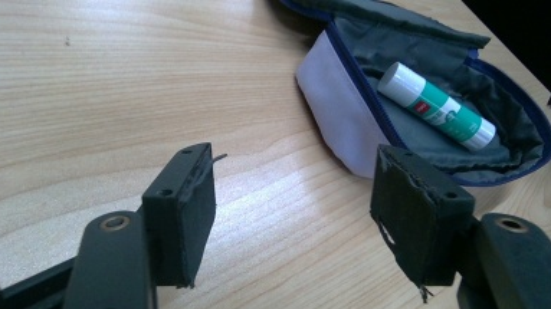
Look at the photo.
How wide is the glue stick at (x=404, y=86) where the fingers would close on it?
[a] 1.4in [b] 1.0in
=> b
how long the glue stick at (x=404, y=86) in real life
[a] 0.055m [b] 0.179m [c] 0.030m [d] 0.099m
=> d
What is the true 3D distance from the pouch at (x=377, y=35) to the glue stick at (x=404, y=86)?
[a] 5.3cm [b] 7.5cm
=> a
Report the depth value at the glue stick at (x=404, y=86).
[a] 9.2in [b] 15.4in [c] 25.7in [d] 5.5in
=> a
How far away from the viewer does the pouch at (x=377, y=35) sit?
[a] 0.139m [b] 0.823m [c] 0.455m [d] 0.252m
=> d
